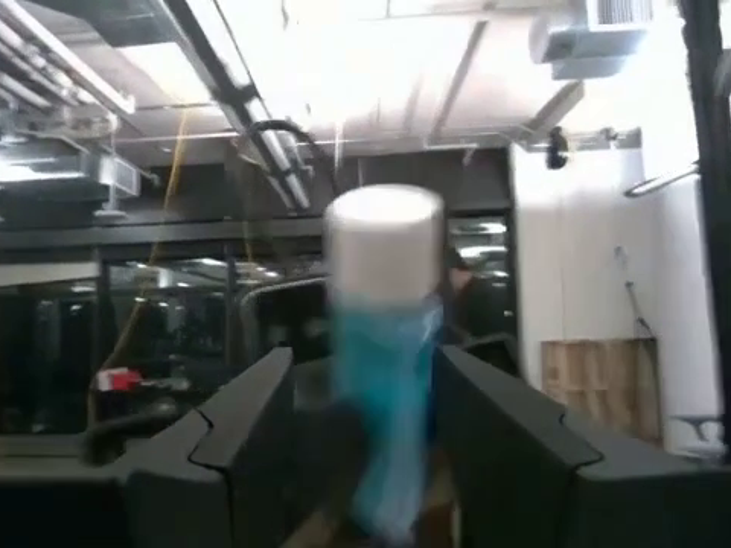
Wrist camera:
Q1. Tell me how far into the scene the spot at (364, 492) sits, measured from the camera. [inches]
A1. 4.9

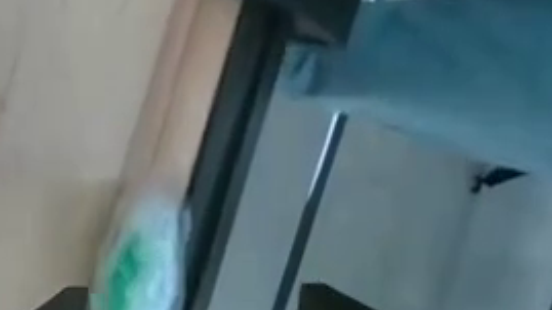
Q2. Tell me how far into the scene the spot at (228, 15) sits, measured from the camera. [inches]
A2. 5.9

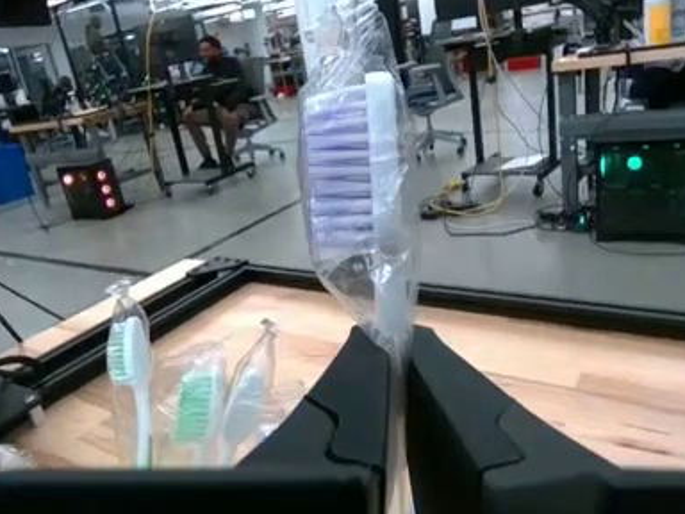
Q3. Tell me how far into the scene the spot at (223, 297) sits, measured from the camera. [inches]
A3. 28.7

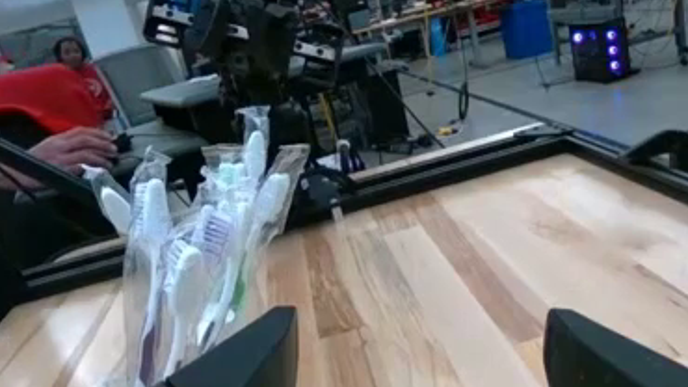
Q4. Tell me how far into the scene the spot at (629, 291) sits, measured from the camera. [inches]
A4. 17.2

